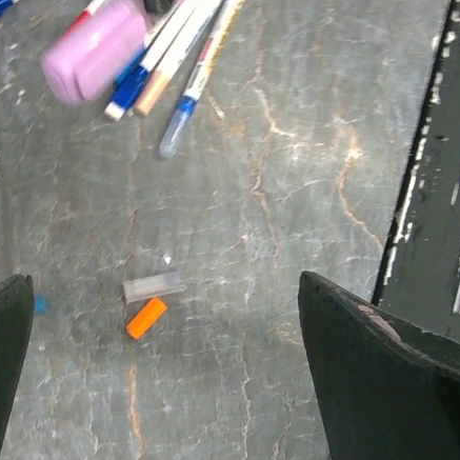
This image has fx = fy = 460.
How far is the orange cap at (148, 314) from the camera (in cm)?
31.6
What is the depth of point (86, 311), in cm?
31.9
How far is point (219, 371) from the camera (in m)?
0.333
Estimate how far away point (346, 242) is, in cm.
34.2
